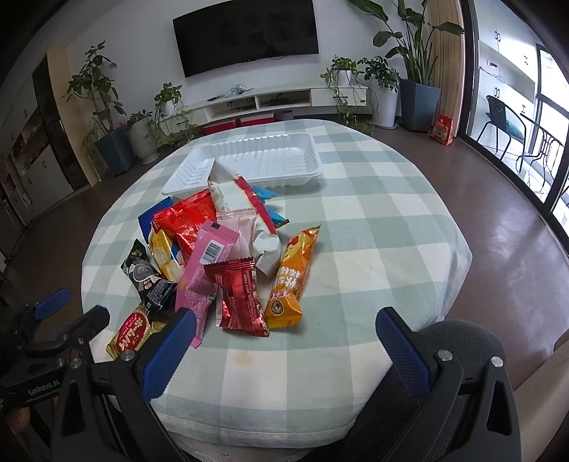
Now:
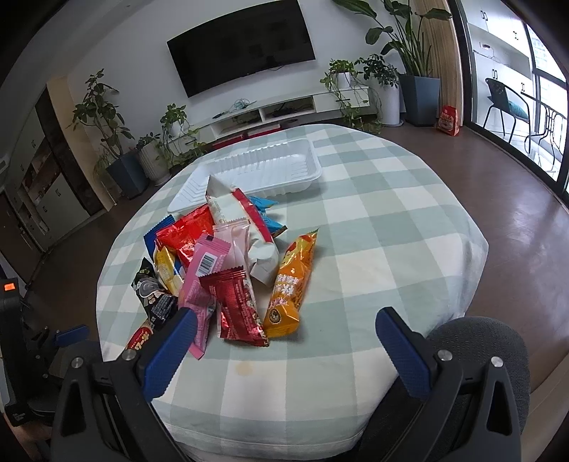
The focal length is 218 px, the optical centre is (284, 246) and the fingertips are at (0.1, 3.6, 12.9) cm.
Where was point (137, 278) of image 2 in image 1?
[130, 260]
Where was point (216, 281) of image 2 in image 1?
[223, 271]
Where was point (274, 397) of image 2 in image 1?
[274, 386]
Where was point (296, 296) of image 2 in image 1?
[297, 289]
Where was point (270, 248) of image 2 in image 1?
[275, 240]
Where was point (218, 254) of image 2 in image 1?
[225, 243]
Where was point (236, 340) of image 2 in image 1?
[236, 330]
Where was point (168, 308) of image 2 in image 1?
[165, 294]
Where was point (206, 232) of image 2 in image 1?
[208, 218]
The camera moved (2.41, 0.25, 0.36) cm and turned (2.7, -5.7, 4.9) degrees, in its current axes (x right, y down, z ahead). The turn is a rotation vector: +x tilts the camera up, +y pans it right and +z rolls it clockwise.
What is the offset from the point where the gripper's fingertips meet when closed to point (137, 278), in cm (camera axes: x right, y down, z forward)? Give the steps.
In image 1: (130, 260)
Lens distortion: large, but it mostly cancels out here
With the camera's turn undone = (130, 260) rotated by (-2.7, 5.7, -4.9) degrees = (162, 281)
Parallax in x = 162 - 137 = 25 px
Pixels from centre = 162 - 284 = -122 px
Depth = (focal length * move right - pixels from centre * move ahead) / parallax = (218 * 2.41 - (-122) * 0.36) / 25 = (525.38 - (-43.92)) / 25 = 569.3 / 25 = 22.8 cm
Right of the camera ≈ -18.6 cm
Down from the camera ≈ 4.0 cm
Offset = (right, down, depth) - fingertips = (-18.6, 4.0, 22.8) - (0.1, 3.6, 12.9) = (-18.7, 0.4, 9.9) cm
Between the fingers? no
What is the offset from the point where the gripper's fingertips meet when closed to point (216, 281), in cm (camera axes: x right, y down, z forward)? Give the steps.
In image 1: (223, 271)
Lens distortion: small
With the camera's turn undone = (223, 271) rotated by (-2.7, 5.7, -4.9) degrees = (248, 285)
Parallax in x = 248 - 216 = 32 px
Pixels from centre = 248 - 284 = -36 px
Depth = (focal length * move right - pixels from centre * move ahead) / parallax = (218 * 2.41 - (-36) * 0.36) / 32 = (525.38 - (-12.96)) / 32 = 538.34 / 32 = 16.8 cm
Right of the camera ≈ -5.5 cm
Down from the camera ≈ 2.9 cm
Offset = (right, down, depth) - fingertips = (-5.5, 2.9, 16.8) - (0.1, 3.6, 12.9) = (-5.6, -0.7, 3.9) cm
Between the fingers? no
